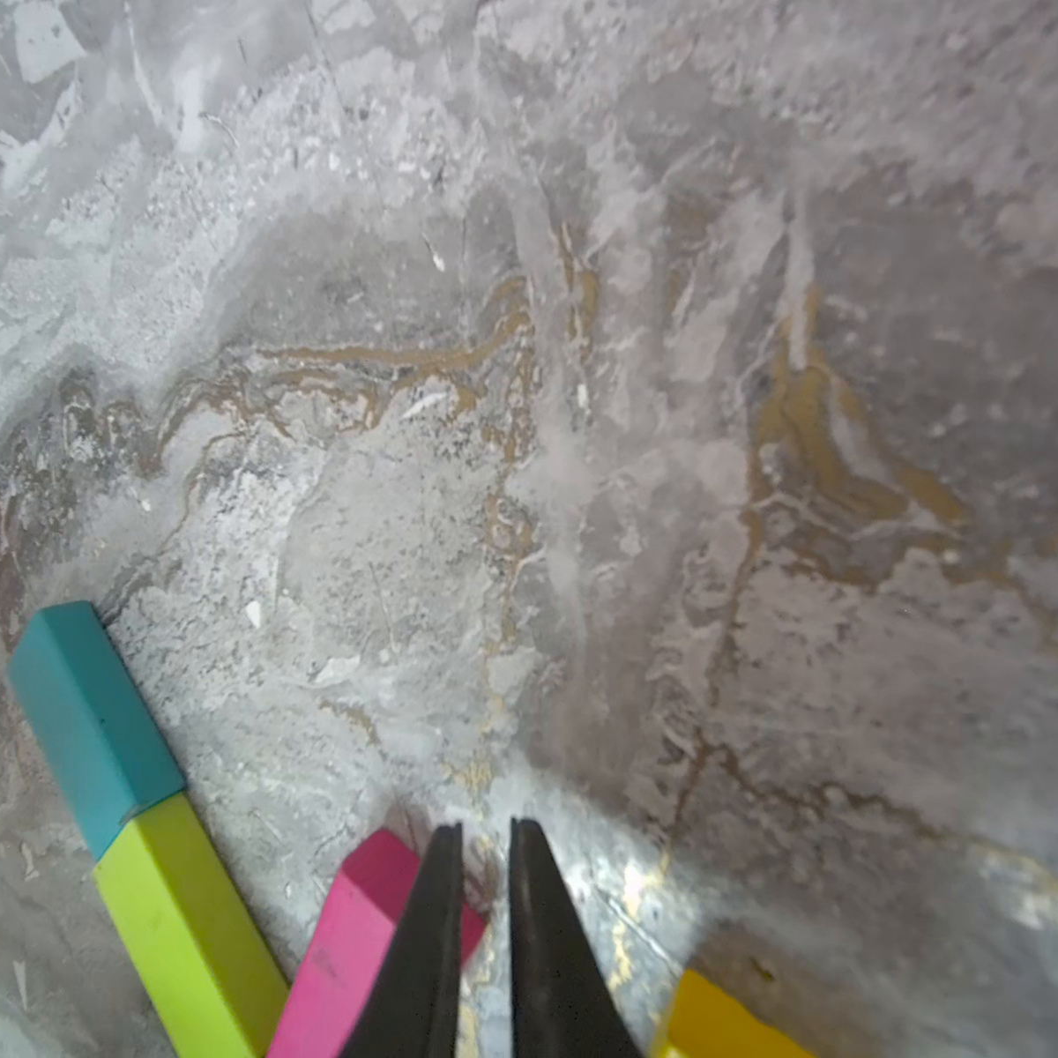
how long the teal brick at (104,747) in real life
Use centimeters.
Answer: 6 cm
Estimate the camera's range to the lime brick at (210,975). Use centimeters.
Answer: 14 cm
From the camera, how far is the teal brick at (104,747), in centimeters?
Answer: 15 cm
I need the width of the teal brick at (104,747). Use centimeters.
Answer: 3 cm
